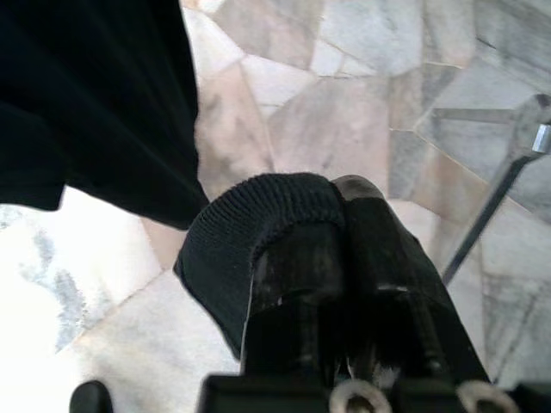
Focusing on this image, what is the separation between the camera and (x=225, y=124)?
32.55 inches

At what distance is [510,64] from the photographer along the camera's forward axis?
0.881m

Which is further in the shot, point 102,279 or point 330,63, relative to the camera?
point 330,63

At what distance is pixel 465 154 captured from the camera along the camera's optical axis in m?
0.815

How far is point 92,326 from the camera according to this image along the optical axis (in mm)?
672

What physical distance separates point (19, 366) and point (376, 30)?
43.23 inches

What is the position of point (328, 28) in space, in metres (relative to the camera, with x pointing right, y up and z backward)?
(0.145, 0.463, -0.914)

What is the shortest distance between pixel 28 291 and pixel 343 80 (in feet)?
2.757

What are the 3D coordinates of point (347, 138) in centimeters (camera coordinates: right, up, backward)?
(17.5, 15.4, -82.2)

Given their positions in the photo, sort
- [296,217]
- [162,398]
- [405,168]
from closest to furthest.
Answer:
1. [296,217]
2. [162,398]
3. [405,168]

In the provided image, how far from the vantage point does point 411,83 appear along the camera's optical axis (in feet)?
2.849

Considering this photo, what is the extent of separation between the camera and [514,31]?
0.909 metres

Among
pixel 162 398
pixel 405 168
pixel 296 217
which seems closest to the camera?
pixel 296 217

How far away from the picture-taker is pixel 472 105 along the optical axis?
851 millimetres

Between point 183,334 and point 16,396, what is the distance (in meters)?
0.311

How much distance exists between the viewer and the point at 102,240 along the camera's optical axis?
72.5cm

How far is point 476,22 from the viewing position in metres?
0.918

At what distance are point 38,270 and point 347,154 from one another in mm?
703

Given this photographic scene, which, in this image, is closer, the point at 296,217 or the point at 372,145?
the point at 296,217

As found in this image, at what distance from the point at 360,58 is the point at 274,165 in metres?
0.374

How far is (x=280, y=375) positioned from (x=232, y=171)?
2.432 ft

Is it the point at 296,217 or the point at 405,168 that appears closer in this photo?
the point at 296,217

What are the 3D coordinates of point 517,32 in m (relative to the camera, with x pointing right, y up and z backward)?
(0.644, 0.453, -0.909)
